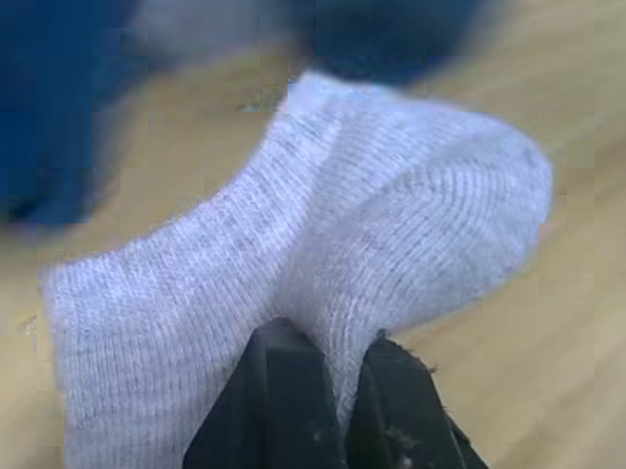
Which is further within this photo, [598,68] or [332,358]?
[598,68]

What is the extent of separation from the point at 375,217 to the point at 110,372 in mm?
46

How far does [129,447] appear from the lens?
9.6 centimetres

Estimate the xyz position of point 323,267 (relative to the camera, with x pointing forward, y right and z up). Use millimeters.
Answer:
(86, 1, -4)

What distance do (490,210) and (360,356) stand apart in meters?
0.029

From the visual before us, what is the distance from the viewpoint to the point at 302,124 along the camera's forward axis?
12.1cm

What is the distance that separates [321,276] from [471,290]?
0.067 feet

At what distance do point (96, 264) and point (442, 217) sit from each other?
0.058 meters

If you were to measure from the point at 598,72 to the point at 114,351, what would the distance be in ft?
1.089

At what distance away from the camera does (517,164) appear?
0.329 ft

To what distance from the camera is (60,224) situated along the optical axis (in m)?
0.212

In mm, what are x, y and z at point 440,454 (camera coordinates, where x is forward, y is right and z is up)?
(68, 12, -22)

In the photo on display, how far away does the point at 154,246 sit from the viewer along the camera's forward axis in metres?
0.114

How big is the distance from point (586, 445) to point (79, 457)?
0.633 feet

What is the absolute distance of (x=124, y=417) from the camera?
0.097 meters

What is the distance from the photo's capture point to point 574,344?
0.260m

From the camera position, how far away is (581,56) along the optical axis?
1.215ft

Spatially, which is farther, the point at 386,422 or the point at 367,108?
the point at 367,108

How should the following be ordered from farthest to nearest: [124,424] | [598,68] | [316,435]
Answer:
[598,68] → [124,424] → [316,435]

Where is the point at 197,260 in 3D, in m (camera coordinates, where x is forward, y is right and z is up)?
(0.110, -0.019, -0.004)

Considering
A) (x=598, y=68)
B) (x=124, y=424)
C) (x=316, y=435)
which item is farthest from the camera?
(x=598, y=68)

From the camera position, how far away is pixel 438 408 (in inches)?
2.86

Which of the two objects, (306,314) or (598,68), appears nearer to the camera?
(306,314)
